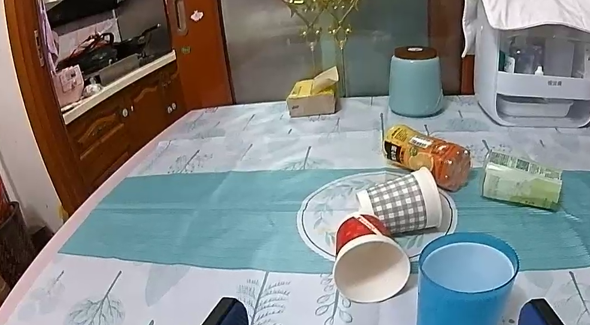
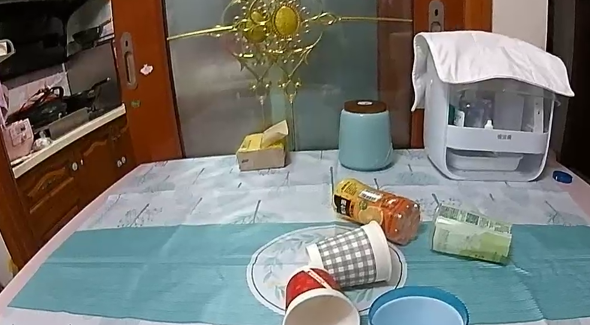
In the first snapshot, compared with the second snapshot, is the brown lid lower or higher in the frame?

Higher.

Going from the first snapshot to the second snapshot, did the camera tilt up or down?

Up.

